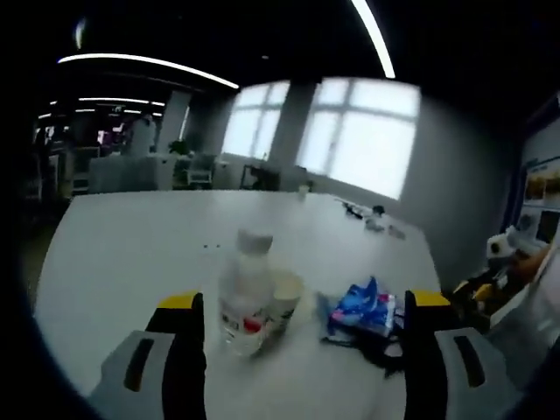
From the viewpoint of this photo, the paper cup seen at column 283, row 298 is 222mm away.
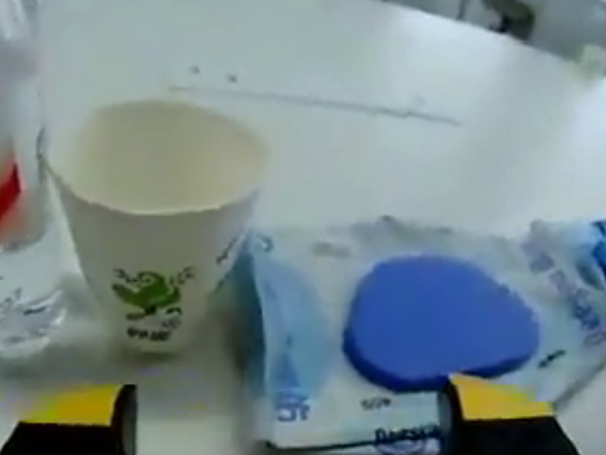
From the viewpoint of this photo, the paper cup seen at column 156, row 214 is 119mm away.
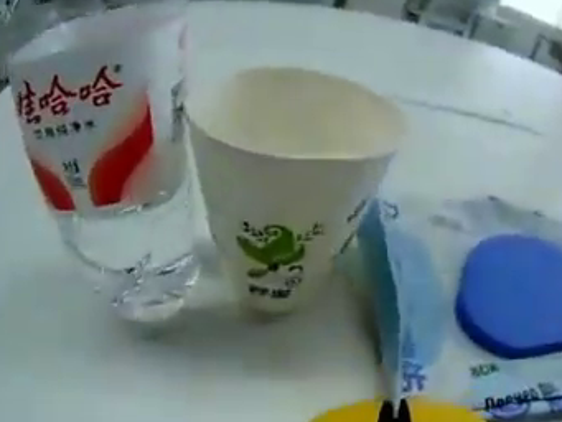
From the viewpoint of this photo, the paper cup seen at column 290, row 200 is 96mm away.
